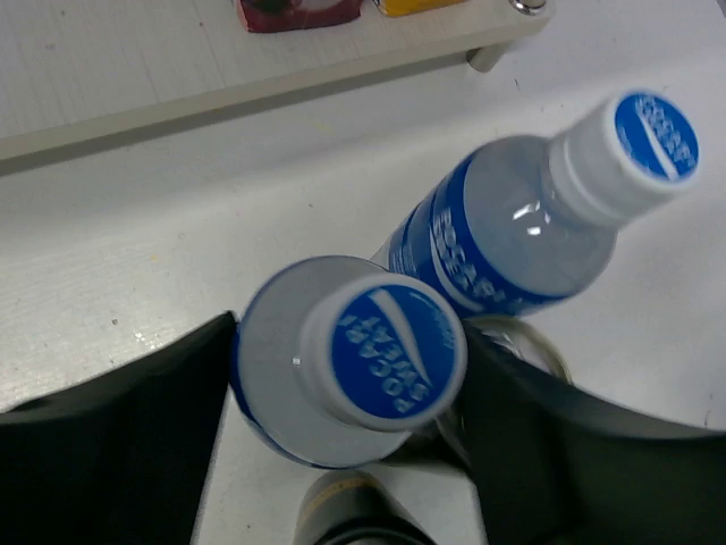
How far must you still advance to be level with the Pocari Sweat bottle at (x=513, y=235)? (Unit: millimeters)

14 mm

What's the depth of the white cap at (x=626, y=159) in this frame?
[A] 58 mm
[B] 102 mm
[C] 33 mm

B

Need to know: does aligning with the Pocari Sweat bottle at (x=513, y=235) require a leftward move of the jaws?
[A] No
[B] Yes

A

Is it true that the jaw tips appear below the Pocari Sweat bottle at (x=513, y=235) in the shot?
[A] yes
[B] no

A

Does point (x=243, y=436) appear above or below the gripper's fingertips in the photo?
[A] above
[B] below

B

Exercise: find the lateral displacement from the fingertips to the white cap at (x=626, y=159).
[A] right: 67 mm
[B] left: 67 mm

A

